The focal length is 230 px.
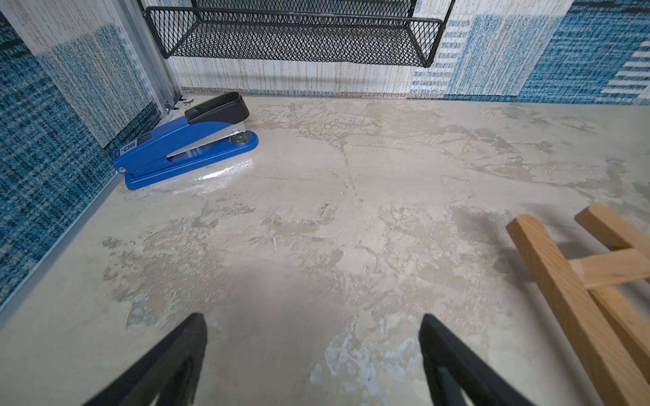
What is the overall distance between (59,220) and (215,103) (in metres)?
0.198

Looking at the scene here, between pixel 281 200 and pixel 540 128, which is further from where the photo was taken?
pixel 540 128

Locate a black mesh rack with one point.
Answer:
(295, 35)

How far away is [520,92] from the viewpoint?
0.397m

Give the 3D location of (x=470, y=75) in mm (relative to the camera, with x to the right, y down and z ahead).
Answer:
(262, -192, 381)

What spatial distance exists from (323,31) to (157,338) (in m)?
0.382

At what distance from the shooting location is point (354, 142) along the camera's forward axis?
0.304 meters

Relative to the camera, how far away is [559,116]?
34.3cm

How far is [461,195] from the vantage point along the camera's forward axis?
24.4cm

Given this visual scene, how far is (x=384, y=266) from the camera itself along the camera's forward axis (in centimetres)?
19.3

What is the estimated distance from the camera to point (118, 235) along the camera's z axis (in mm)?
215

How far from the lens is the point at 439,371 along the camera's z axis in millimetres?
82

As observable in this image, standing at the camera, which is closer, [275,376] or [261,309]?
[275,376]

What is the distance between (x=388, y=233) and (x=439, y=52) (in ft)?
1.030

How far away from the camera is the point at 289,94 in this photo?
0.407 meters

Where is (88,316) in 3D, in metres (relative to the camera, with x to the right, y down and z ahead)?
(-0.168, 0.083, 0.169)

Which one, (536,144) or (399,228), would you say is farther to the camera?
(536,144)

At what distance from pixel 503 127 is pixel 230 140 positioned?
381 mm
